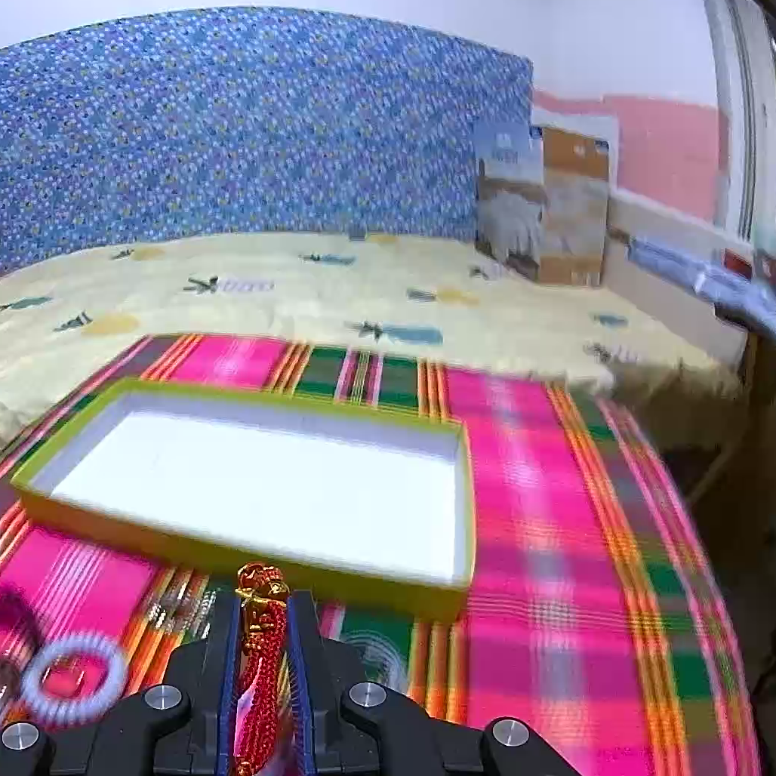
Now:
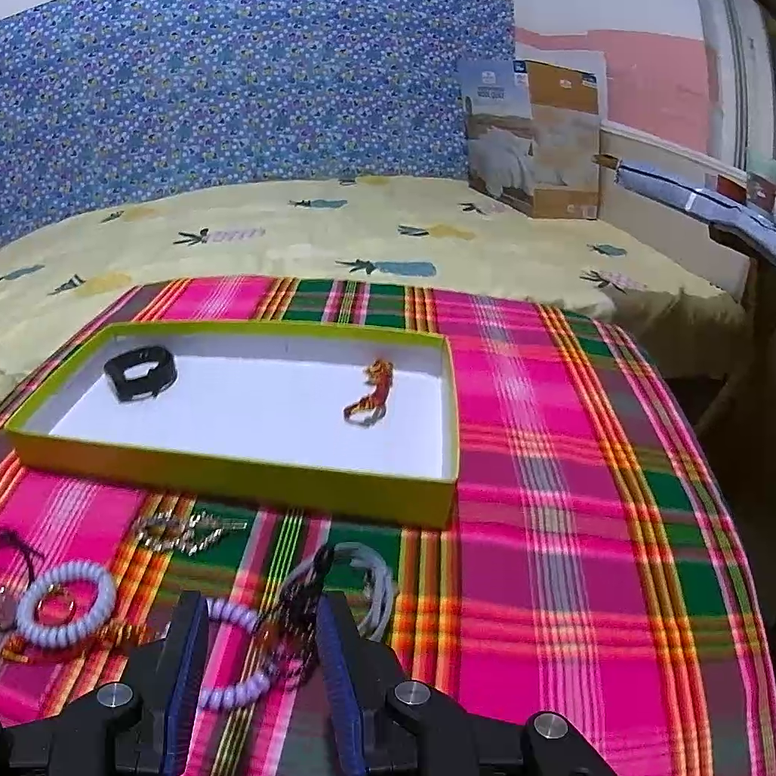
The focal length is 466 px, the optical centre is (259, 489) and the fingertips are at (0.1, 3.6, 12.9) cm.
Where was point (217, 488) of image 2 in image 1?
[229, 569]
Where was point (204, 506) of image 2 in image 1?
[216, 587]
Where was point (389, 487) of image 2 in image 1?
[408, 583]
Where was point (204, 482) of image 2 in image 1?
[217, 562]
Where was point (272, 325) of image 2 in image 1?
[287, 398]
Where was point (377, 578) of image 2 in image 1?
[390, 670]
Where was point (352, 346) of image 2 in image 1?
[367, 428]
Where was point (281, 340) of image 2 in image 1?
[296, 414]
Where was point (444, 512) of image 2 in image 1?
[456, 608]
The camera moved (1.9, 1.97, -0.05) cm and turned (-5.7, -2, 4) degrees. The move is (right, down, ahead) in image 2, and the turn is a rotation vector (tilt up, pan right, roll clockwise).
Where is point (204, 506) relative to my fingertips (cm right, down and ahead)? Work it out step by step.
Same point in image 1: (216, 587)
Lens distortion: small
Corrected for the turn = (216, 587) rotated by (5.7, 2, -4) degrees = (238, 541)
Disparity in y = 541 − 506 = 35 px
Pixels from centre = 541 − 489 = 52 px
Depth = (focal length × move down − pixels from centre × move ahead) ÷ disparity = (466 × 1.97 − 52 × (-0.05)) ÷ 35 = (918.02 − (-2.6)) ÷ 35 = 920.62 ÷ 35 = 26.3 cm
Right of the camera = (x − centre x) × depth ÷ focal length = (204 − 259) × 26.3 ÷ 466 = -3.1 cm
Down from the camera = (y − centre y) × depth ÷ focal length = (506 − 489) × 26.3 ÷ 466 = 1.0 cm
From the fingertips = (right, down, depth) − fingertips = (-3.1, 1.0, 26.3) − (0.1, 3.6, 12.9) = (-3.2, -2.6, 13.4) cm
Is that point where the fingertips would close? no
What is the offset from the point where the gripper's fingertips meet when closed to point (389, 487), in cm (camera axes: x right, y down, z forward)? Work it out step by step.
Same point in image 1: (408, 583)
Lens distortion: too large to triangulate
Estimated depth ≈ 21.5 cm
Right of the camera = (x − centre x) × depth ÷ focal length = (389 − 259) × 21.5 ÷ 466 = 6.0 cm
Down from the camera = (y − centre y) × depth ÷ focal length = (487 − 489) × 21.5 ÷ 466 = -0.1 cm
From the fingertips = (right, down, depth) − fingertips = (6.0, -0.1, 21.5) − (0.1, 3.6, 12.9) = (5.9, -3.7, 8.6) cm
Is that point where the fingertips would close? no
